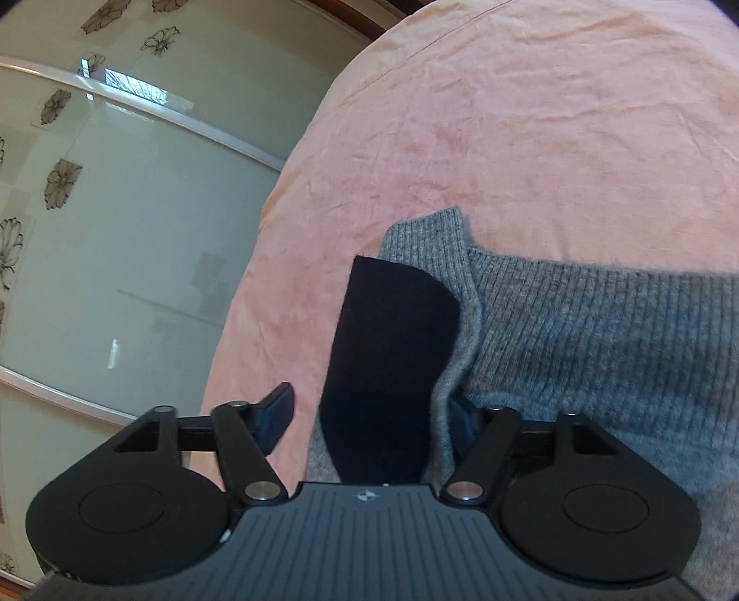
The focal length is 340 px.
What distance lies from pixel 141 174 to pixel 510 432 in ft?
2.956

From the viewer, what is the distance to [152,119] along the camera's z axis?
2.151ft

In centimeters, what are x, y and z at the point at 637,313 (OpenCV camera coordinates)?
(9.8, 0.2, 9.6)

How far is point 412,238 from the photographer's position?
19.3 centimetres

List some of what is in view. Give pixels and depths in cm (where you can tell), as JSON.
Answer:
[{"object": "ribbed grey hem", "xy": [601, 315], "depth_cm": 10.8}, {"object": "navy cuff", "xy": [388, 361]}]

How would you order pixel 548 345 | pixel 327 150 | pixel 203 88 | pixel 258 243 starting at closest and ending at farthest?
1. pixel 548 345
2. pixel 327 150
3. pixel 258 243
4. pixel 203 88

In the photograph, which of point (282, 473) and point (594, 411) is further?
point (282, 473)

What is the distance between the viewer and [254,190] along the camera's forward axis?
0.833 metres

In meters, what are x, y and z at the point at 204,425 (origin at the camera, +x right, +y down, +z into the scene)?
(-0.043, 0.031, 0.082)

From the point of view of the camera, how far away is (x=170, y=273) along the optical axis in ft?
2.357

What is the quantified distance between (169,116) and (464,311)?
0.908 m

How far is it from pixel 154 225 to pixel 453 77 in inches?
28.67

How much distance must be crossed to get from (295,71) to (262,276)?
848 millimetres

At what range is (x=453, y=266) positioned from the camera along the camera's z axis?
0.171 m

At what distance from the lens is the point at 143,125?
0.645m

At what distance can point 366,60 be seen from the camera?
18.68 inches

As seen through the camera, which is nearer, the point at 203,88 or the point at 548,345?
the point at 548,345

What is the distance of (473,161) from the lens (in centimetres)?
20.6
